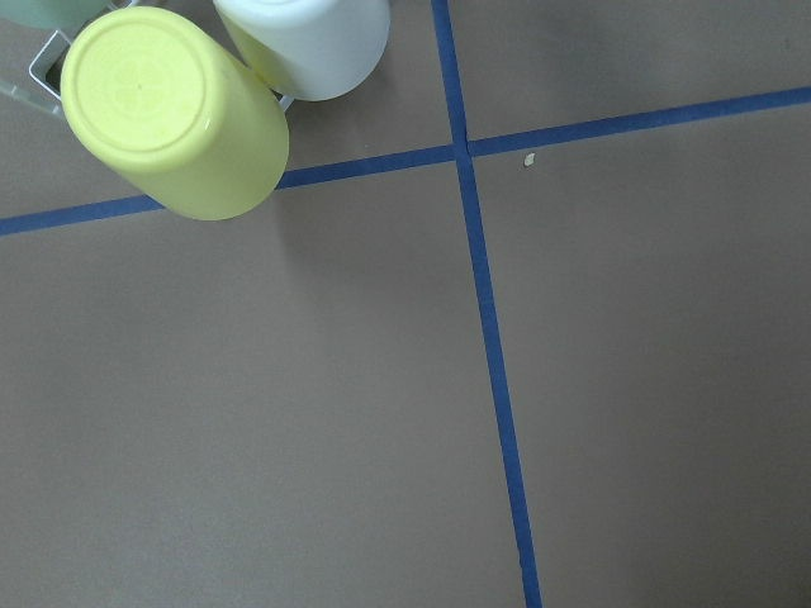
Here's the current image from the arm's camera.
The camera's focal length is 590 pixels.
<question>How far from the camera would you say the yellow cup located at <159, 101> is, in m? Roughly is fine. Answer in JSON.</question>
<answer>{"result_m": 0.20}</answer>
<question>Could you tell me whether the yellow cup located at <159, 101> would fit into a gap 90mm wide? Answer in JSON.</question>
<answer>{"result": true}</answer>
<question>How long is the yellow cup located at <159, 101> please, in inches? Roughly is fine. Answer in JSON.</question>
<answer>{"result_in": 4}</answer>
